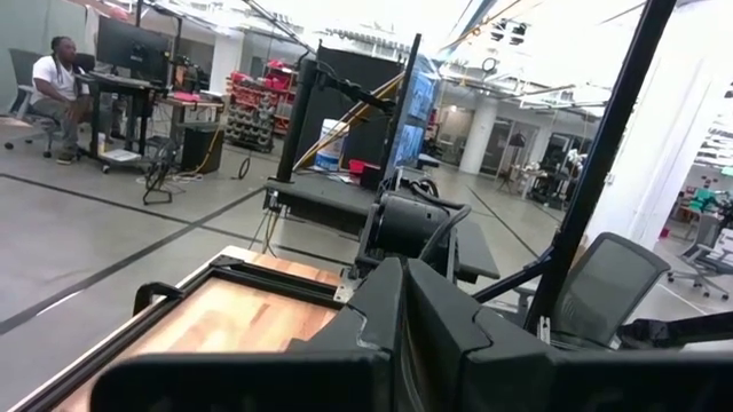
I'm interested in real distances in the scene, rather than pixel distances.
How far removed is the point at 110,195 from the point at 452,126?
330.0 cm

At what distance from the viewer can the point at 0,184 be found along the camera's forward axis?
235.7 cm

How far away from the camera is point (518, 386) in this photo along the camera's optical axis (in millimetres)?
41

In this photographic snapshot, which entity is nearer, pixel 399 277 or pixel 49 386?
pixel 399 277

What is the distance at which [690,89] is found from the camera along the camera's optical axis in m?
2.887

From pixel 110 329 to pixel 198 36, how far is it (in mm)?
3322

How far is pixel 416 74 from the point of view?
41.12 inches

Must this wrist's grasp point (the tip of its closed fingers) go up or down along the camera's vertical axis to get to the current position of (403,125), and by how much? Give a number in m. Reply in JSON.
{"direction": "up", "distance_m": 0.258}

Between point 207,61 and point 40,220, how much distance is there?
2438 millimetres

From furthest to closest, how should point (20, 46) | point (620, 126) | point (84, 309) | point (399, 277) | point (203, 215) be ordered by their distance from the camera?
point (20, 46), point (203, 215), point (84, 309), point (620, 126), point (399, 277)

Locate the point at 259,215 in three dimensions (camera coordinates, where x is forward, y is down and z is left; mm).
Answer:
(2836, 48, 844)

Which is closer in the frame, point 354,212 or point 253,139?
point 354,212

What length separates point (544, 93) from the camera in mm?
3895

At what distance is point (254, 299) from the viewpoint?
0.660 metres

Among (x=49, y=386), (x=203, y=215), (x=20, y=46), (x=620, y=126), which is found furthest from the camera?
(x=20, y=46)

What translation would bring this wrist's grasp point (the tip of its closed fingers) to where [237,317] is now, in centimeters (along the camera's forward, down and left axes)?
(49.8, 15.9, 22.7)

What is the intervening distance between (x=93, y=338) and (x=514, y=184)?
13.113ft

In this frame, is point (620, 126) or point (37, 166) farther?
point (37, 166)

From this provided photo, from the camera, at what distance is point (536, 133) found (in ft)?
13.323

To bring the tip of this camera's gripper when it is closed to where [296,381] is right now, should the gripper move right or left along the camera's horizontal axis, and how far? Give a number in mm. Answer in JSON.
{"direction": "left", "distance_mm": 17}

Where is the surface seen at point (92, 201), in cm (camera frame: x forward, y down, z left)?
(243.2, -5.0, 183.9)

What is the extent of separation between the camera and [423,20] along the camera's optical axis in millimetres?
3729

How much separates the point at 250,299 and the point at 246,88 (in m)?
3.787

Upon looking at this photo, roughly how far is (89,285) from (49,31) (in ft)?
9.710

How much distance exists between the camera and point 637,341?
80.8 cm

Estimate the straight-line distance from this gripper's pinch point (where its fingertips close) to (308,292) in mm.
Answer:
630

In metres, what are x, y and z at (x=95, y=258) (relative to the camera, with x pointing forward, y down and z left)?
(1.933, 0.256, 1.444)
